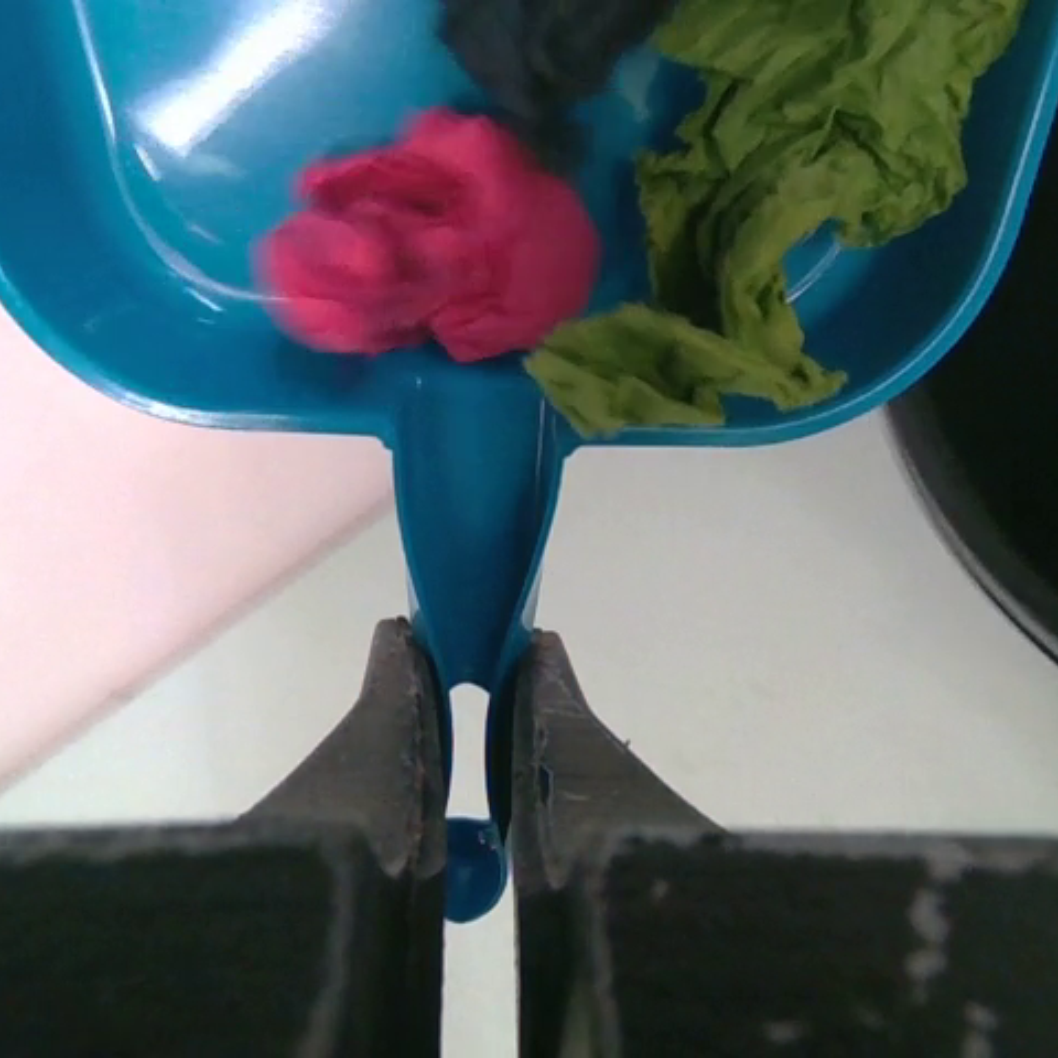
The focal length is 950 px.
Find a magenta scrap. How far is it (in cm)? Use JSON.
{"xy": [437, 232], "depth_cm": 11.3}
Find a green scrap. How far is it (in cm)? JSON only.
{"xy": [768, 186], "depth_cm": 10.4}
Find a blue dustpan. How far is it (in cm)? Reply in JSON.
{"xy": [228, 265], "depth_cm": 12.2}
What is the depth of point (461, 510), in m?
0.12
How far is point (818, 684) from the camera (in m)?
0.44
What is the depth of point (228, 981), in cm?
3.1
